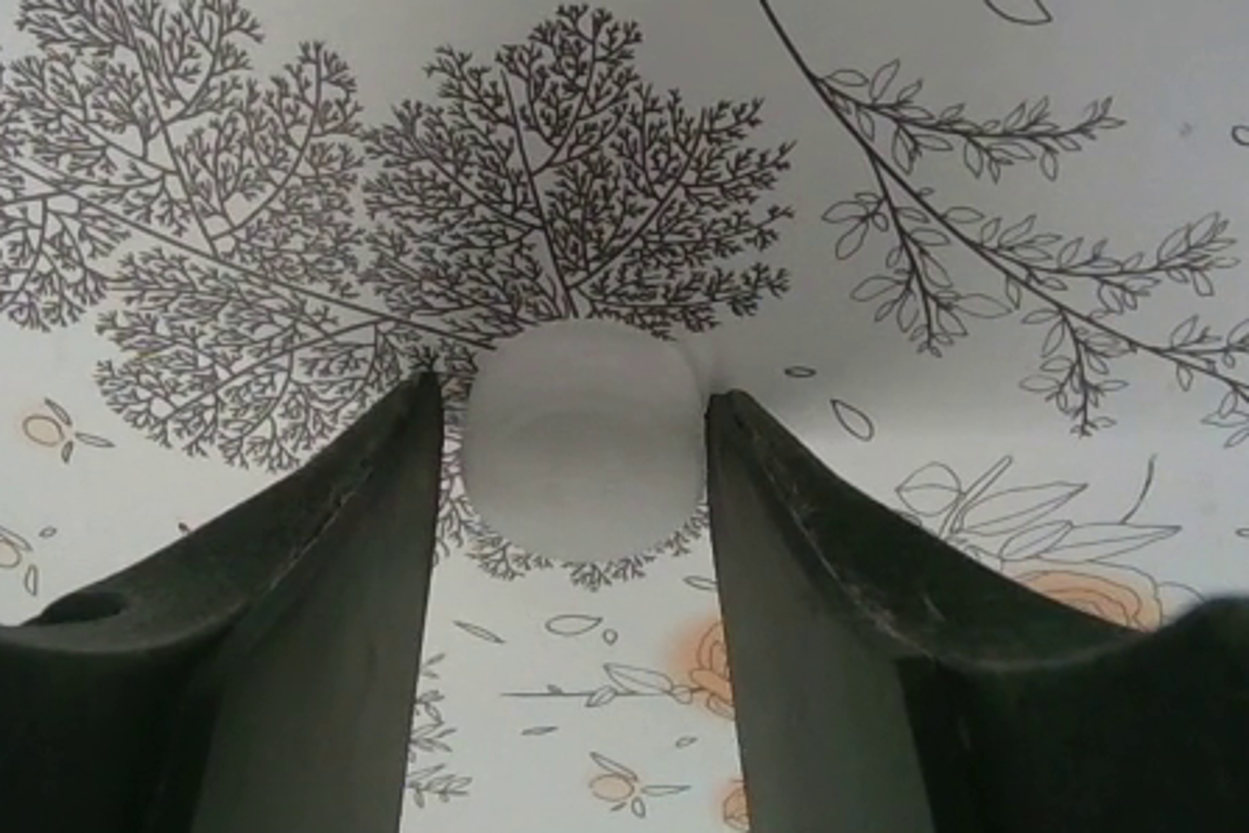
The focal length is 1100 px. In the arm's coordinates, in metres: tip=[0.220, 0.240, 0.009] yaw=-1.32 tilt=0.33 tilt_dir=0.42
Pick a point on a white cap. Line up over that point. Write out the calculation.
White cap: at (579, 443)
Spot straight below the gripper: (570, 405)
Error right in the image ≈ 0.001 m
Error up in the image ≈ 0.002 m
Image right, in the arm's axes = (cos(yaw), sin(yaw)) = (cos(-1.32), sin(-1.32)) = (0.248, -0.969)
Image up, in the arm's axes = (-sin(yaw), cos(yaw)) = (0.969, 0.248)
Move = error right × image right + error up × image up = 0.001 × (0.248, -0.969) + 0.002 × (0.969, 0.248) = (0.002, 0.000) m
Goal = tip + move = (0.220, 0.240) + (0.002, 0.000) = (0.222, 0.240) m
Length of the move = √(0.002² + 0.000²) = 0.002 m
Lined up before moving (within 0.02 m)? 0.002 < 0.02, so yes
